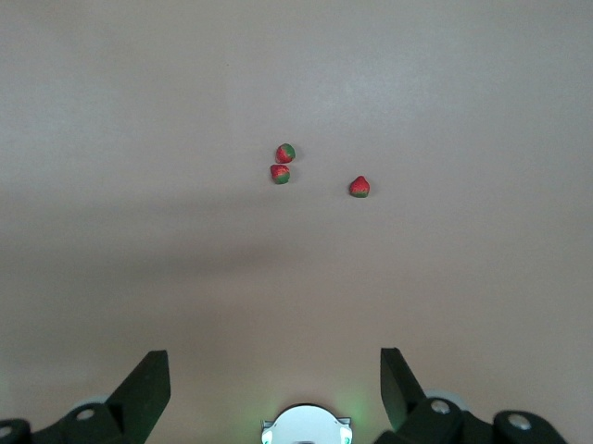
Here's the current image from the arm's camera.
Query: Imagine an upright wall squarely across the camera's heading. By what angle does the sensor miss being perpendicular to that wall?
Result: Approximately 15 deg
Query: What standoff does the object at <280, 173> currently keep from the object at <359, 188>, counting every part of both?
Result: Approximately 4.1 inches
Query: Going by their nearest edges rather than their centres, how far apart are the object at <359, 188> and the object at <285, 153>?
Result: Approximately 4.2 inches
